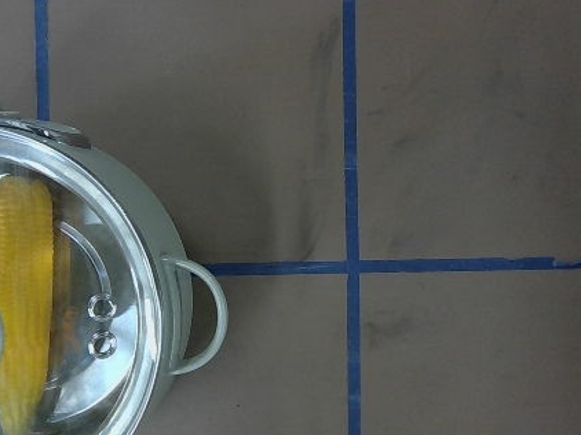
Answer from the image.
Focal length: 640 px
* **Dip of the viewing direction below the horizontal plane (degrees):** 87
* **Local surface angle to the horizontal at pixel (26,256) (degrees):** 32
